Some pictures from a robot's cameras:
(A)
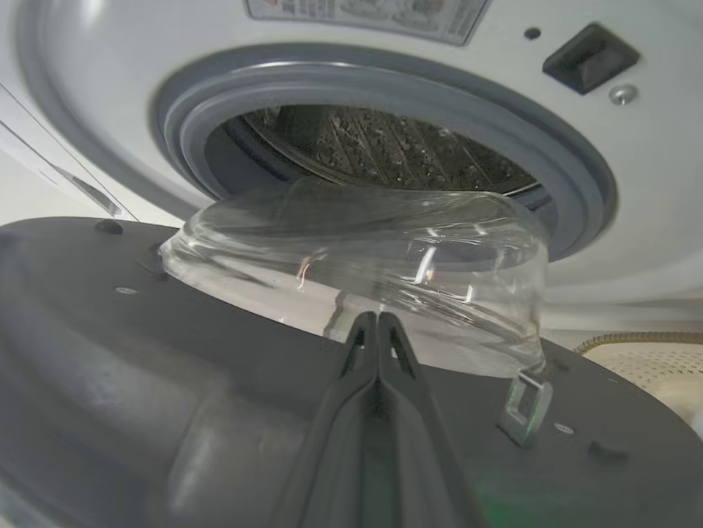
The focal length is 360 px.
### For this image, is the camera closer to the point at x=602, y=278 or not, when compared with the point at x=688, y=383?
Yes

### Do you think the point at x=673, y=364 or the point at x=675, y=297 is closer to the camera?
The point at x=675, y=297

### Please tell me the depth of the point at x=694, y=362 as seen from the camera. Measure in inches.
15.5 inches

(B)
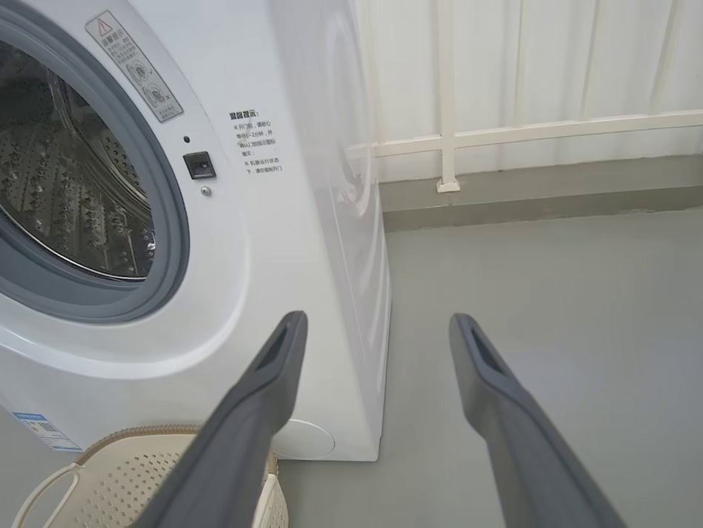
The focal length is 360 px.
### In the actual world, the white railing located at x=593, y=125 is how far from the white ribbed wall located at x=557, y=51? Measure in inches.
8.4 inches

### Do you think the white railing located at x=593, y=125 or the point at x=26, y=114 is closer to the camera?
The point at x=26, y=114

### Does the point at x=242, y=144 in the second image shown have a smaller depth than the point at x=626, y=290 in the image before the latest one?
Yes

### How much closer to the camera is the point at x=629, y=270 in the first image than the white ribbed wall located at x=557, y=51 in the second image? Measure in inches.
23.4 inches

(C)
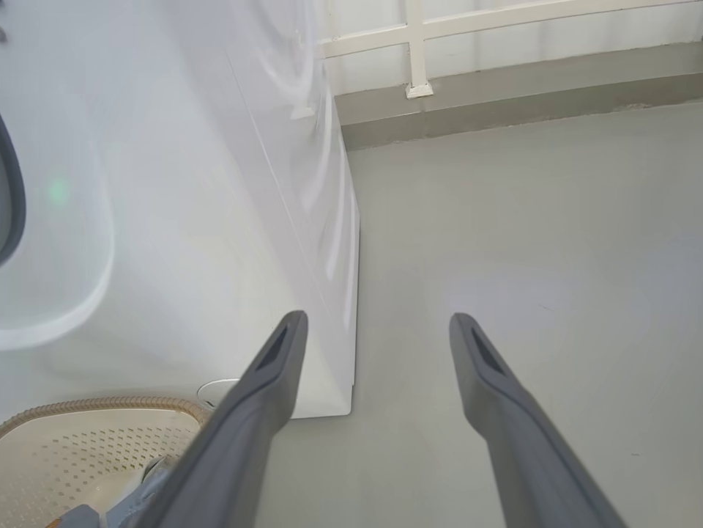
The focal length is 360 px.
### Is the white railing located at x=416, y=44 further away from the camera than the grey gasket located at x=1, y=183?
Yes

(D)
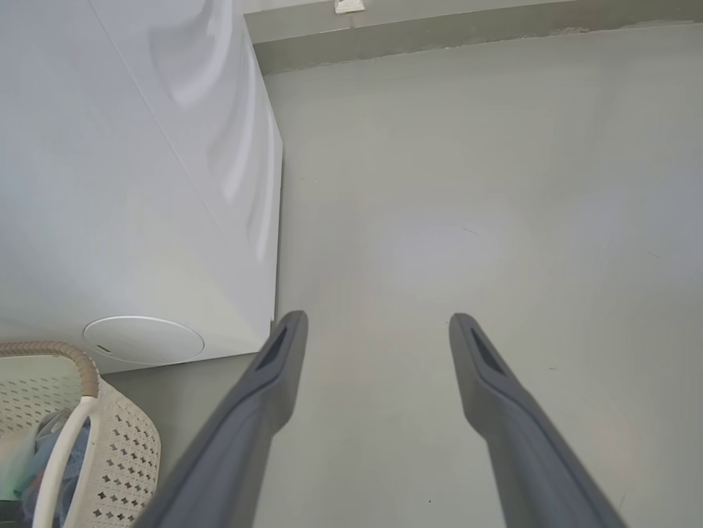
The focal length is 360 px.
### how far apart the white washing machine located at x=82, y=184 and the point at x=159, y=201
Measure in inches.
1.6 inches

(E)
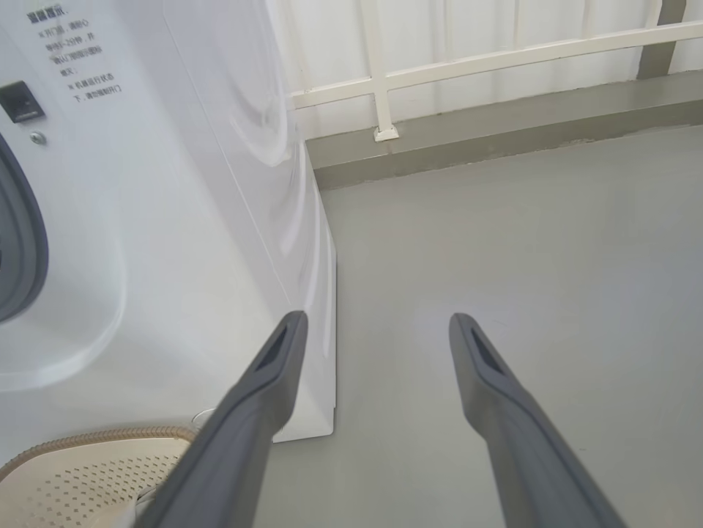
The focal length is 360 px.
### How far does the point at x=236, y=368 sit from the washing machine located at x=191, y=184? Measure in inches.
7.8 inches

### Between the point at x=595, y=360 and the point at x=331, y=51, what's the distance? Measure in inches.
34.7 inches

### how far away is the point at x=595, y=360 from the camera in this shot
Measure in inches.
18.8 inches

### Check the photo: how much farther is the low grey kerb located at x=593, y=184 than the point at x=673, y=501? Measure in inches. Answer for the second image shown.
23.0 inches

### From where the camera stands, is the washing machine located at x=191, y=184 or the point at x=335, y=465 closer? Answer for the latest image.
The washing machine located at x=191, y=184

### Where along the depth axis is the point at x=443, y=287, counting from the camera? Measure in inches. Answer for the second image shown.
32.7 inches

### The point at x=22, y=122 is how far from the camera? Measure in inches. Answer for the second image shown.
20.2 inches

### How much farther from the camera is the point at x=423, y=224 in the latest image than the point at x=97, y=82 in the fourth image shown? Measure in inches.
25.2 inches

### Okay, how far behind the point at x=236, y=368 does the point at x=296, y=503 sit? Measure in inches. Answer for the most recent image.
2.7 inches

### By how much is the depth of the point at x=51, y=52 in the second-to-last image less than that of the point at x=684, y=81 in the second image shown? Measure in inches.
27.6 inches

